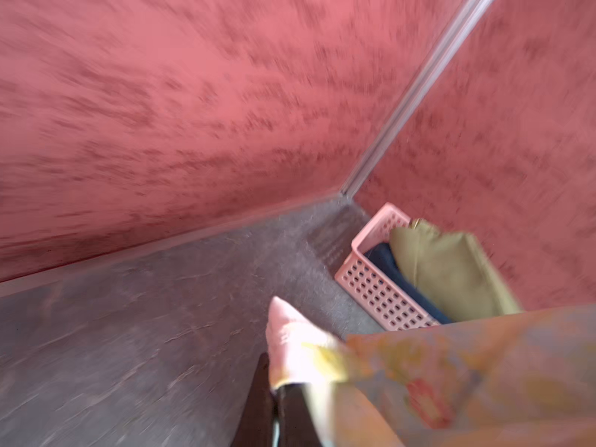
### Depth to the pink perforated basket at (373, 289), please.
450 millimetres

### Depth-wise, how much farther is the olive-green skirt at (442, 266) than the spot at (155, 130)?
185 millimetres

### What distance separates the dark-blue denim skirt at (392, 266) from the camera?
465 millimetres

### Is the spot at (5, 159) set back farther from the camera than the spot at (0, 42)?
yes

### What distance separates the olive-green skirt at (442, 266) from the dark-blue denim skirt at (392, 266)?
77 millimetres

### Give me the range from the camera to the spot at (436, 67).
619 millimetres

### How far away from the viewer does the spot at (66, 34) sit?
166 millimetres

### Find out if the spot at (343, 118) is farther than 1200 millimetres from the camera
no

